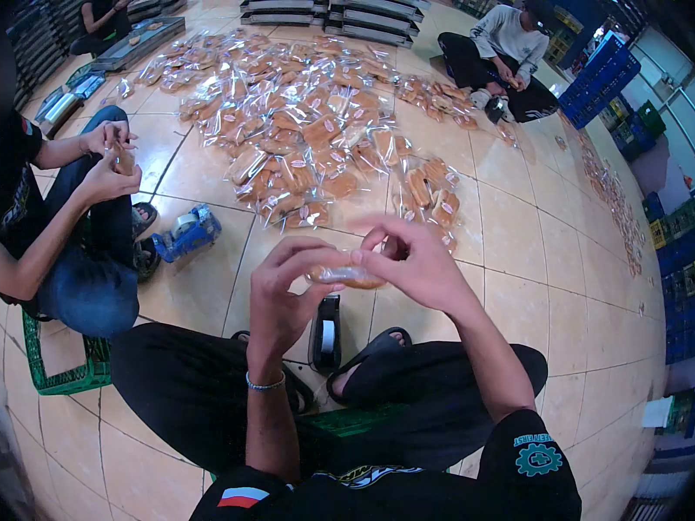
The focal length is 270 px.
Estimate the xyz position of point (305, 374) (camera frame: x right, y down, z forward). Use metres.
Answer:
(-0.110, 0.301, 0.655)

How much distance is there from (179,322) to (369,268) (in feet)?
2.08

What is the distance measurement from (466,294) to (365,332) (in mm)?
503

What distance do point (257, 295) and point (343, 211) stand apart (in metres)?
0.61

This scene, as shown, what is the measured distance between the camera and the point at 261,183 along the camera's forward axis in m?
0.77

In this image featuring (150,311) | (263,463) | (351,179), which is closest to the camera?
(263,463)

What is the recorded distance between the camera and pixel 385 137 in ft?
2.94

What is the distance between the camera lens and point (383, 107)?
944 millimetres

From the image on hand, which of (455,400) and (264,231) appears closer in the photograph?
(455,400)

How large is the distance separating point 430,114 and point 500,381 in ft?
3.88

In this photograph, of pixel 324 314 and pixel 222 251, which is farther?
pixel 222 251

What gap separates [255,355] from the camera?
26.0 cm

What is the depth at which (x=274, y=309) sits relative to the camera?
24.8 cm

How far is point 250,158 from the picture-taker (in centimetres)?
76.5

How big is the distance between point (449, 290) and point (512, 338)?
816mm

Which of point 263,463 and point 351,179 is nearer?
point 263,463

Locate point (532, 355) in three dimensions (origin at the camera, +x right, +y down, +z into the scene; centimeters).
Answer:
(36.5, 18.8, 40.9)

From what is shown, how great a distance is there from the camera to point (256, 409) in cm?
27.3

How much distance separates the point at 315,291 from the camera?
0.953 ft

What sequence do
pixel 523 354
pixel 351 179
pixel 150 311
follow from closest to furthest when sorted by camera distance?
1. pixel 523 354
2. pixel 150 311
3. pixel 351 179

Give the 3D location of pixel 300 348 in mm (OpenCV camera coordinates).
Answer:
(-125, 236, 680)

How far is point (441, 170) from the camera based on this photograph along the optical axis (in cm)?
94.6

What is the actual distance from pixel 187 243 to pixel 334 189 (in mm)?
476
